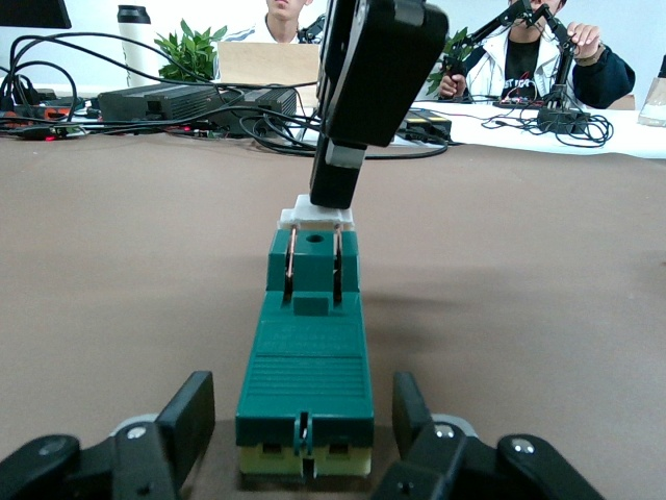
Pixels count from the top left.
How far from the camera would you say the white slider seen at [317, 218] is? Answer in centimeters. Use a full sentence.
The white slider seen at [317, 218] sits 20.5 cm from the camera.

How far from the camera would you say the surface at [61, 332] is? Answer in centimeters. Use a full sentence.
The surface at [61, 332] sits 19.8 cm from the camera.

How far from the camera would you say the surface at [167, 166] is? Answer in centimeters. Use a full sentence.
The surface at [167, 166] sits 47.0 cm from the camera.

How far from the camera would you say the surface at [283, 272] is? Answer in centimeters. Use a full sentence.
The surface at [283, 272] sits 17.9 cm from the camera.

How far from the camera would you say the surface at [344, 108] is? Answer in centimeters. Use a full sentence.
The surface at [344, 108] sits 16.5 cm from the camera.

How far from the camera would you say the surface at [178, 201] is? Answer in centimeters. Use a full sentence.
The surface at [178, 201] sits 36.6 cm from the camera.

